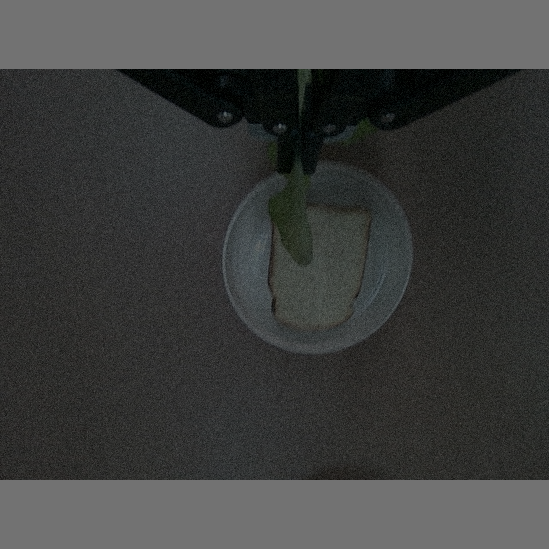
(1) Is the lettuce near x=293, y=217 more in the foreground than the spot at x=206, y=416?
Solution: Yes.
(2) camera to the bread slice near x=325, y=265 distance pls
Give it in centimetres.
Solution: 36.0 cm.
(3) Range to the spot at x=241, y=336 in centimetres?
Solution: 38.1 cm.
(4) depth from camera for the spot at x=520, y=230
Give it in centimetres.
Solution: 37.8 cm.
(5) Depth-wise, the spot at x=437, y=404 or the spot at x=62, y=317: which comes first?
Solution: The spot at x=62, y=317.
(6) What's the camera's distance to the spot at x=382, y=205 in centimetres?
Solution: 34.4 cm.
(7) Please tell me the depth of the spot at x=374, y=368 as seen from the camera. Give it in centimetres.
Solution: 40.0 cm.
